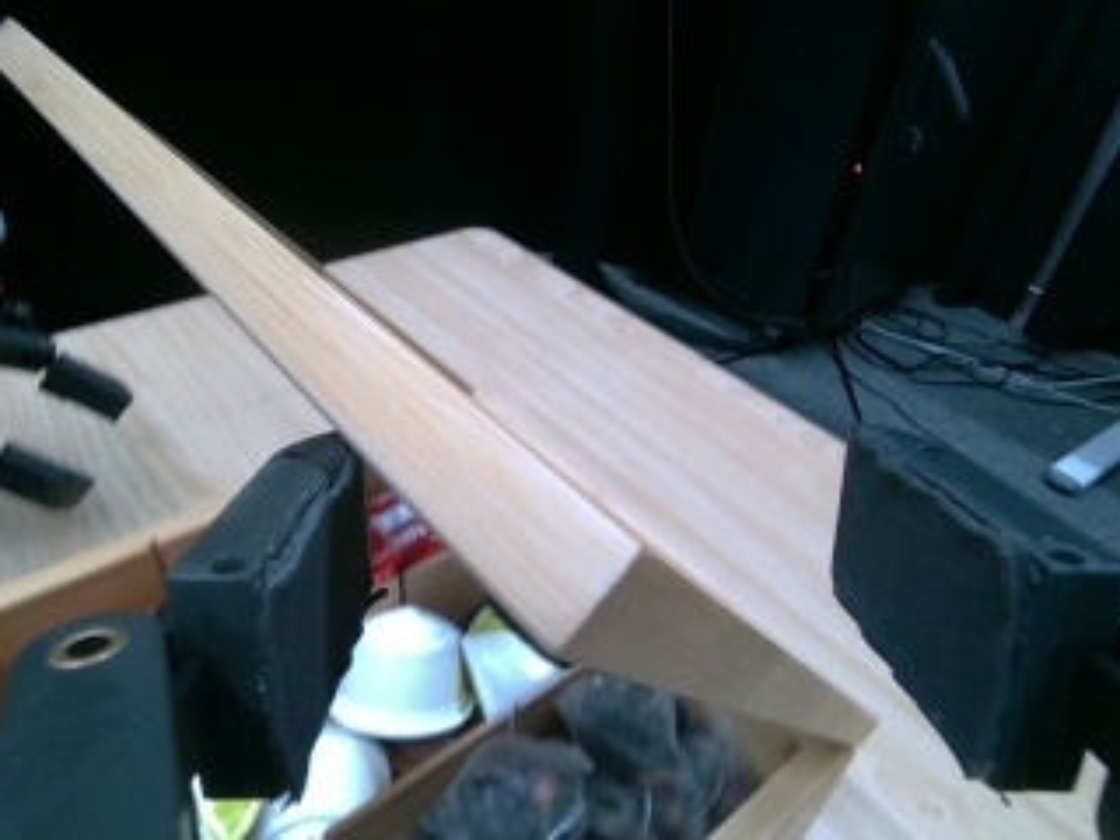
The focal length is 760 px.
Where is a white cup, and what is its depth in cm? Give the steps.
Pixel: (400, 701)
Edges: (389, 737), (438, 617)
Apparent size = √((438 − 389)² + (737 − 617)²) = 130 px
True size ≈ 4.3 cm
Distance from the camera = focal length × true size / apparent size = 760 × 4.3 / 130 = 25.1 cm
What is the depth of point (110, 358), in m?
0.515
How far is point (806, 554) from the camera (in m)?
0.414
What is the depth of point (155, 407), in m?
0.478
